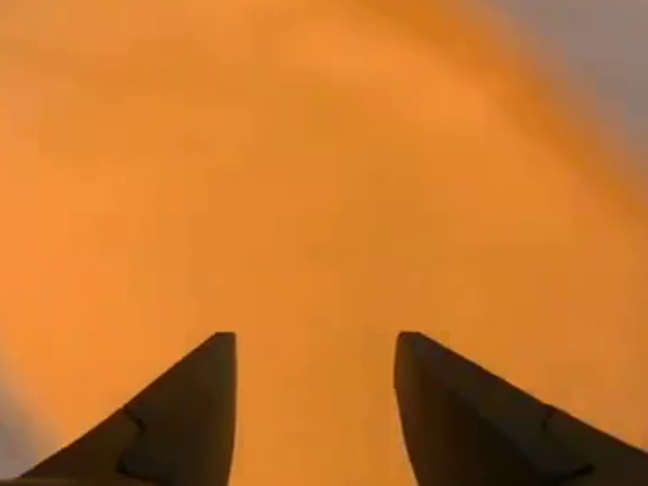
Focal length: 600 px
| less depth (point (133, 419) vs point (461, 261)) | Point (133, 419) |
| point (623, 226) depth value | 17 cm |
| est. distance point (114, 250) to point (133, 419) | 14 cm |
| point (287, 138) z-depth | 19 cm |
